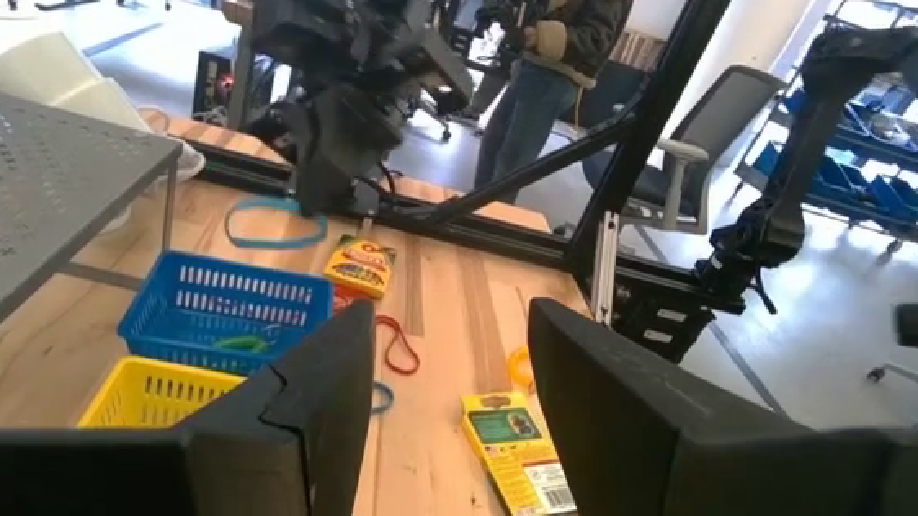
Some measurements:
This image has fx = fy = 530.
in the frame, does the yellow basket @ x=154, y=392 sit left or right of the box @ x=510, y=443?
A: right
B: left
B
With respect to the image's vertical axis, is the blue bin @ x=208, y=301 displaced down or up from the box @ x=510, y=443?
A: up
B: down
A
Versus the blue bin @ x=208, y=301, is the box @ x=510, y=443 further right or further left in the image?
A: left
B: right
B
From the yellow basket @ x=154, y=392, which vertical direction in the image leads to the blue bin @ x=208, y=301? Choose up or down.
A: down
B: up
B
